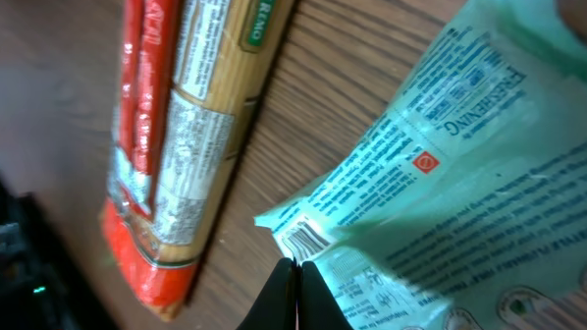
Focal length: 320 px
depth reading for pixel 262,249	16.6 centimetres
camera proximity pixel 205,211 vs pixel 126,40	Pixel 126,40
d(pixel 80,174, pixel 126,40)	22.0 centimetres
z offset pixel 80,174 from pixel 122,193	12.1 centimetres
